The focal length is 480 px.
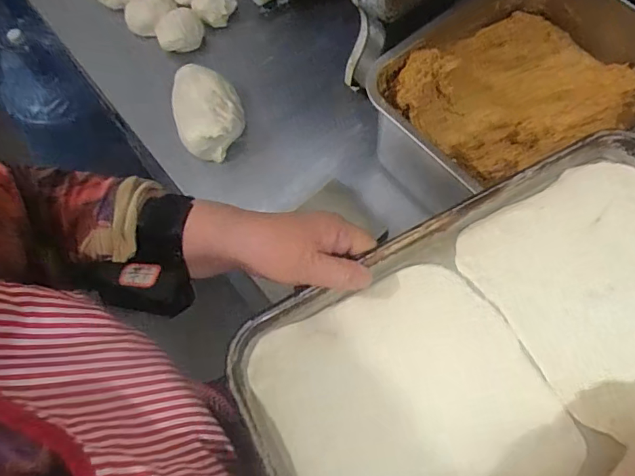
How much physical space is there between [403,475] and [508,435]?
80 mm

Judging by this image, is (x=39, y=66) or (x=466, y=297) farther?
(x=39, y=66)

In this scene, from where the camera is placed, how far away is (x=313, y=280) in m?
0.357

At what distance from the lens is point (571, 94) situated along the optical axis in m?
0.608

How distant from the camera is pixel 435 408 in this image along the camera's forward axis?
13.68 inches

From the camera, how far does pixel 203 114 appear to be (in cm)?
63.9

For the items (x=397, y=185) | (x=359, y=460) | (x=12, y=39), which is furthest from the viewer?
(x=12, y=39)

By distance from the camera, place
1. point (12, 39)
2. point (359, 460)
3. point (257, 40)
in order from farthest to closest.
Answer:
point (12, 39)
point (257, 40)
point (359, 460)

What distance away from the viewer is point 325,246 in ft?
1.176

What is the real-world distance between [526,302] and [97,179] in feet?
1.152

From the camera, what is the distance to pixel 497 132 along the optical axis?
1.850 ft

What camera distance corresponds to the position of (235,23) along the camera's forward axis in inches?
29.48

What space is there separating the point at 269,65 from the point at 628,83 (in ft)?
1.652

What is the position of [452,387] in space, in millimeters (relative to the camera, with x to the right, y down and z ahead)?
(100, 110, 351)

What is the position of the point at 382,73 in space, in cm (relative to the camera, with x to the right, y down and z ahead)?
(7.4, -18.7, 53.8)

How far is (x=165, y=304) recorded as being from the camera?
34.8 cm

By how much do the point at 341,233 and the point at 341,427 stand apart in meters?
0.141

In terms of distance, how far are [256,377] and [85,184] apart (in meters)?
0.197

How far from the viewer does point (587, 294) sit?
1.228ft

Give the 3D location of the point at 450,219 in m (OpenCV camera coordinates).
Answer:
(0.107, -0.015, 0.383)

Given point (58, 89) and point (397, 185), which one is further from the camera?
point (58, 89)

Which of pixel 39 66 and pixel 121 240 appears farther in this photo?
pixel 39 66

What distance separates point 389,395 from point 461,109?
1.196 ft
